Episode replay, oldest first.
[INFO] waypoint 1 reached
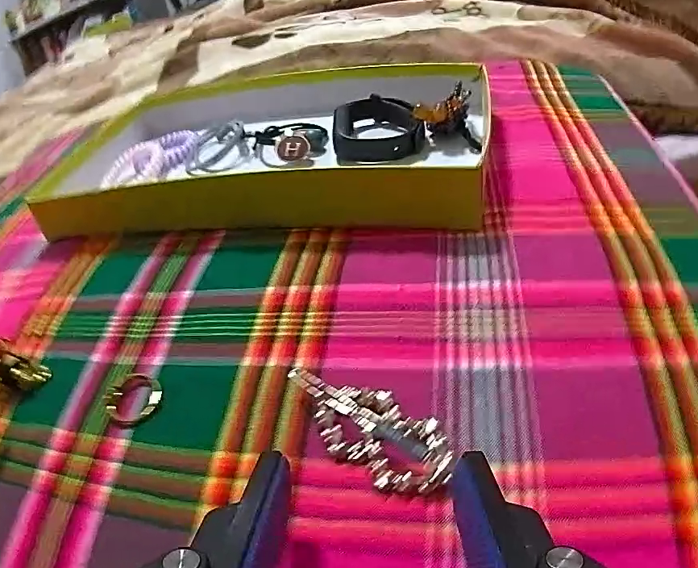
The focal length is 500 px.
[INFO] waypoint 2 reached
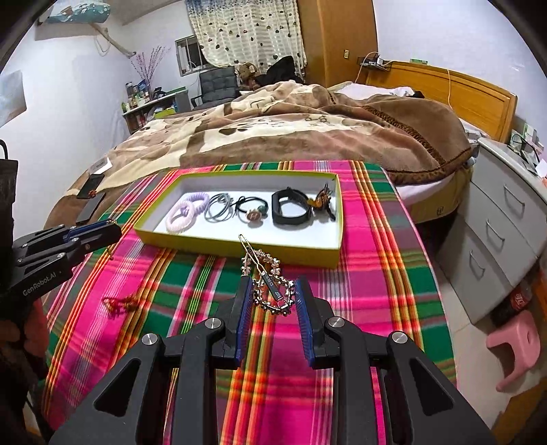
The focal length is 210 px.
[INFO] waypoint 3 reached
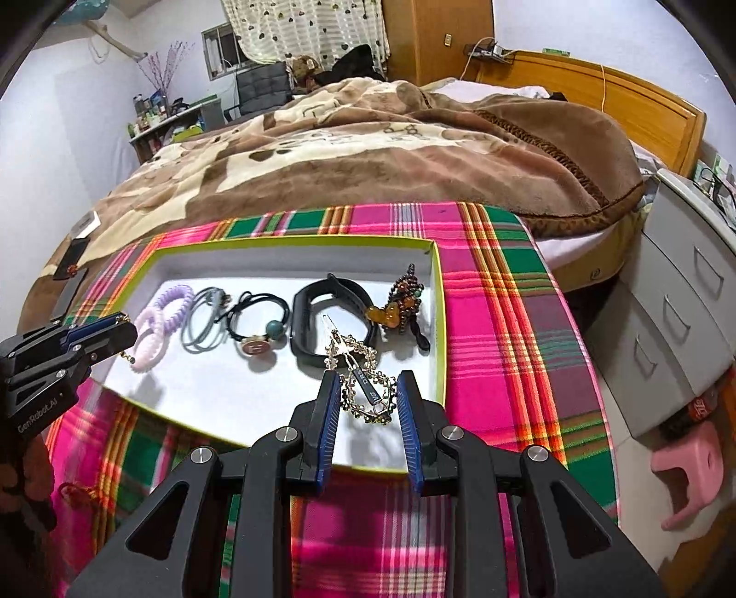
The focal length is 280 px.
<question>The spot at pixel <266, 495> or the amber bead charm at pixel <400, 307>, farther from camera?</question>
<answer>the amber bead charm at pixel <400, 307></answer>
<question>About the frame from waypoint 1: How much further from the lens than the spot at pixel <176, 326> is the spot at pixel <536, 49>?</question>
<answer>approx. 38.9 cm</answer>
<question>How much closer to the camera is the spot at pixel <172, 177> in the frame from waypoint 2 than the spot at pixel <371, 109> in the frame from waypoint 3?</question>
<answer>35.9 cm</answer>
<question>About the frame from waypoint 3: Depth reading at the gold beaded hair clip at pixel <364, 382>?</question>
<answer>approx. 12.5 cm</answer>
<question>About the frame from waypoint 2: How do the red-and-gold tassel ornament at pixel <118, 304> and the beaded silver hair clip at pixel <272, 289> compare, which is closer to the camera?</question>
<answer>the beaded silver hair clip</answer>
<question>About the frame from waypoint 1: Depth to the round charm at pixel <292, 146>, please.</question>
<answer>approx. 28.4 cm</answer>
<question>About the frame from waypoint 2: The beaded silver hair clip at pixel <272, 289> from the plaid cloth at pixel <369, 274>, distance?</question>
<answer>approx. 13.3 cm</answer>
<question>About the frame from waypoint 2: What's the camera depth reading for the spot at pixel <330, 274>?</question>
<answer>approx. 21.4 cm</answer>
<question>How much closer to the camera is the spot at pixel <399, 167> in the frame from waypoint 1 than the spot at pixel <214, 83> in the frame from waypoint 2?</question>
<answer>177.5 cm</answer>
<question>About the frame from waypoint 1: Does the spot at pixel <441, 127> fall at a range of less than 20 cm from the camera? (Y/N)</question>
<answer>N</answer>
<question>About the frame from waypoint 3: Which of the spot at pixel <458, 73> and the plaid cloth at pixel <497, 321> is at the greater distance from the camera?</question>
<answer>the spot at pixel <458, 73></answer>
